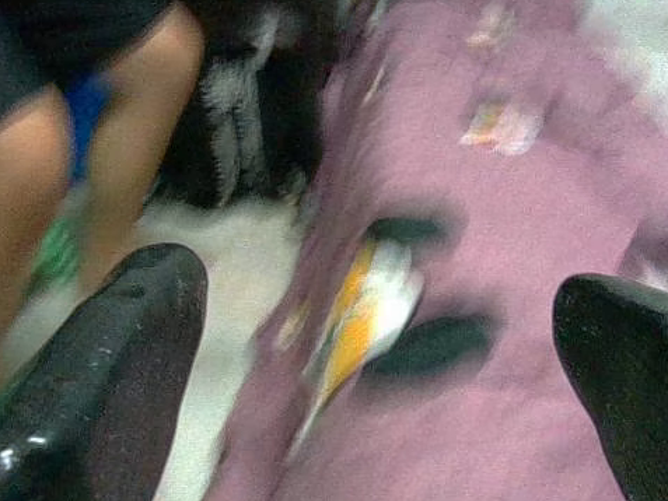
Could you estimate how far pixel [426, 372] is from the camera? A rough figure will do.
0.39 meters

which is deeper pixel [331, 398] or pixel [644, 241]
Pixel [331, 398]

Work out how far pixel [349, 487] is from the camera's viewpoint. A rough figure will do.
0.32 meters

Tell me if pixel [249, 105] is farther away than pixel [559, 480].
Yes

